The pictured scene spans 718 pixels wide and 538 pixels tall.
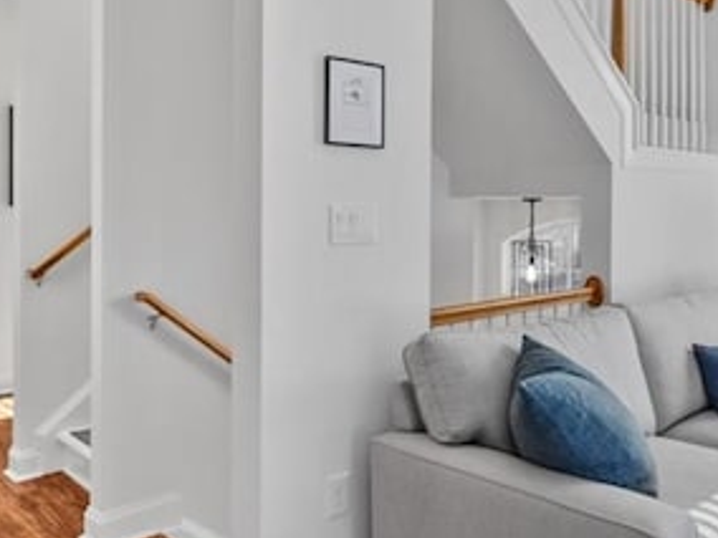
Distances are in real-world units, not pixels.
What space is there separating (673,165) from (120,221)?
2.43m

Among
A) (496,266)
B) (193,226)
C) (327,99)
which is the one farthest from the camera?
(496,266)

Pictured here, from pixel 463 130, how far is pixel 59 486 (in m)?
2.43

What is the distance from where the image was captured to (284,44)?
2.22 metres

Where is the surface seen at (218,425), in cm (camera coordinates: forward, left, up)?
(339, 54, -62)

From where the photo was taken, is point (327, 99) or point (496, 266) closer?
point (327, 99)

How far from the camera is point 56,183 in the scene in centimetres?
397

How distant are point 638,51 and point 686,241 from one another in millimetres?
971

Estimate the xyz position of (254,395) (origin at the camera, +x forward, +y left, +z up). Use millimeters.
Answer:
(2291, 271, -342)

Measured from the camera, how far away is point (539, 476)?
1977mm

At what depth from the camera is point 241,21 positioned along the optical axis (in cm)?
226

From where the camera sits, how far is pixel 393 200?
2506mm

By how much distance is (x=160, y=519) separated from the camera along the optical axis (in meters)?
3.33

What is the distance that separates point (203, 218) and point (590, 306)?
5.51ft

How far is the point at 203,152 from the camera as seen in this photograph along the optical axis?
336 cm

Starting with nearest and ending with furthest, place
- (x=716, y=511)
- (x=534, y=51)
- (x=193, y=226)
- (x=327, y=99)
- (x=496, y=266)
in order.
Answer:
(x=716, y=511)
(x=327, y=99)
(x=534, y=51)
(x=193, y=226)
(x=496, y=266)

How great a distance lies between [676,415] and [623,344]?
37 centimetres

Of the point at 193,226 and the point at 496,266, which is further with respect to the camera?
the point at 496,266

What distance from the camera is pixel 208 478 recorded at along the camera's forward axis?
3.31 meters

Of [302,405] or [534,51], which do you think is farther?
[534,51]

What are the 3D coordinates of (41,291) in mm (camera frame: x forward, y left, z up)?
(3961, 1421, -84)

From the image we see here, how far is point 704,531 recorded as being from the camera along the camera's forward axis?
1.85 meters

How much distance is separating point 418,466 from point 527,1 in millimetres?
1723
